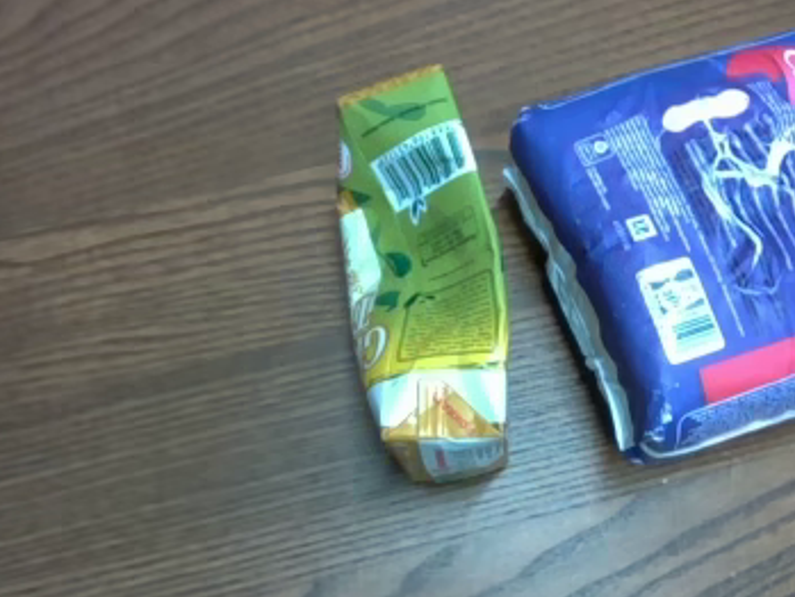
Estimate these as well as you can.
Before I go further, how long is the white barcode @ (673, 290)?
A) 133 mm
B) 32 mm
C) 66 mm
Answer: B
What's the grasp width for the white barcode @ (673, 290)?
A) 4 mm
B) 19 mm
C) 9 mm
D) 2 mm
Answer: B
How long is it, the green packet @ (420, 240)?
A) 48 mm
B) 81 mm
C) 136 mm
Answer: C
What's the range from the camera to the green packet @ (420, 240)?
A) 240 mm
B) 507 mm
Answer: A
